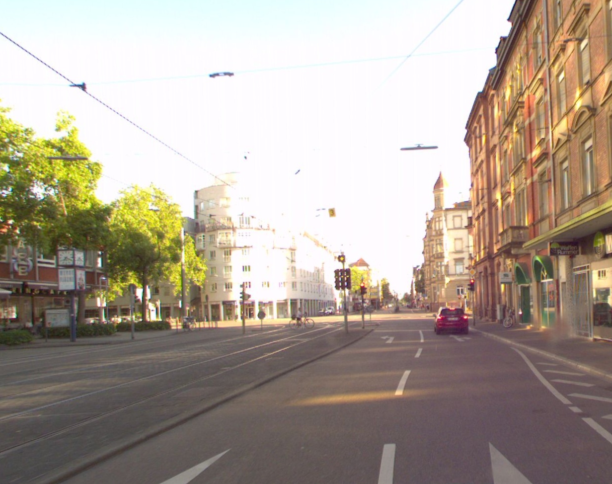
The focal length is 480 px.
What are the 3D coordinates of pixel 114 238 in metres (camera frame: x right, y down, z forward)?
(-14.76, 0.01, 46.04)

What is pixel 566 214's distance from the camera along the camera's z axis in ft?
57.7

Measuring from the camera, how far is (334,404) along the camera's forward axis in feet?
24.7

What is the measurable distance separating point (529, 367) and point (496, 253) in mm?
22516

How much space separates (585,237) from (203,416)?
543 inches

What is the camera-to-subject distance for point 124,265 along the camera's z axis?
45.4 meters

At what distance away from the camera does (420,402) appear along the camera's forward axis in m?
7.23

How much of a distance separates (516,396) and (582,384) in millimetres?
1772

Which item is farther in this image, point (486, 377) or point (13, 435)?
point (486, 377)

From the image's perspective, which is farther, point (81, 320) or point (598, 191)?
point (81, 320)

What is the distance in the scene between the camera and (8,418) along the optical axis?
818 centimetres

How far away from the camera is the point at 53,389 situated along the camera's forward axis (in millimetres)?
11076

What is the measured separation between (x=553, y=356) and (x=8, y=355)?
25.6 meters

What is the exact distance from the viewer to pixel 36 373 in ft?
49.8

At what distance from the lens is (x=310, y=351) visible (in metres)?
16.4

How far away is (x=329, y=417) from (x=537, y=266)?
18112 mm

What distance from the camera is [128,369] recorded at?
14.4 m

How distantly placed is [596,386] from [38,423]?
28.4ft

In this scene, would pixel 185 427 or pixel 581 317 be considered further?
pixel 581 317

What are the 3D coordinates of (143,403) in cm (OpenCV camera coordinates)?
(-247, 261, 851)

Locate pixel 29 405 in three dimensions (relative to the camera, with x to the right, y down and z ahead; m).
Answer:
(-4.34, 2.73, 9.20)

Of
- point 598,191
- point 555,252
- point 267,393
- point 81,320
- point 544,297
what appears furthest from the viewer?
point 81,320

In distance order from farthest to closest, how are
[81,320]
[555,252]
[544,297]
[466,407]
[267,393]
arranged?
1. [81,320]
2. [544,297]
3. [555,252]
4. [267,393]
5. [466,407]
